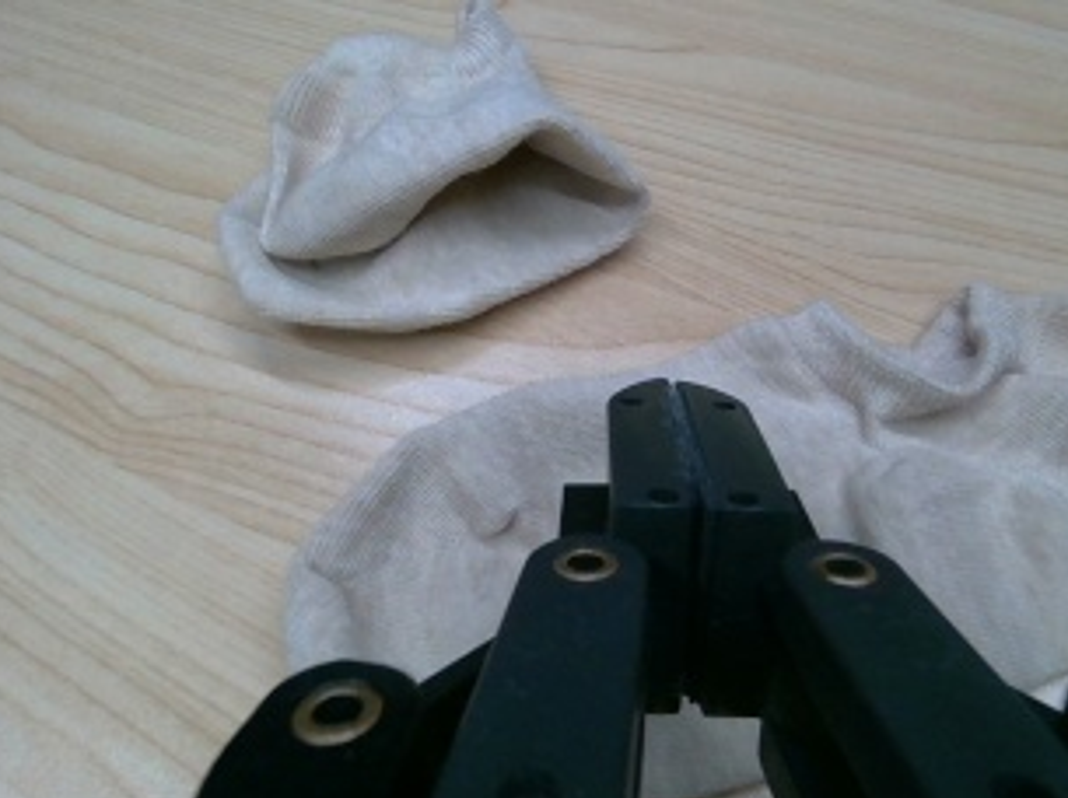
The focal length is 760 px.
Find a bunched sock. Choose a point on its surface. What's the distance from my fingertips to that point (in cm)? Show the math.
Where the fingertips would meet: pixel (668, 463), depth ≈ 11.2 cm
Bunched sock: pixel (418, 201), depth ≈ 15.7 cm
Forward = object depth − fingertip depth = 15.7 − 11.2 = 4.5 cm
Right of the fingertips ≈ -4.8 cm
Down from the fingertips ≈ -5.1 cm
Total distance = √(forward² + right² + down²) = √(4.5² + (-4.8)² + (-5.1)²) = 8.3 cm
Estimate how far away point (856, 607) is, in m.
0.066
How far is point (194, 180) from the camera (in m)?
0.195
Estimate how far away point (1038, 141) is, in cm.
20.2
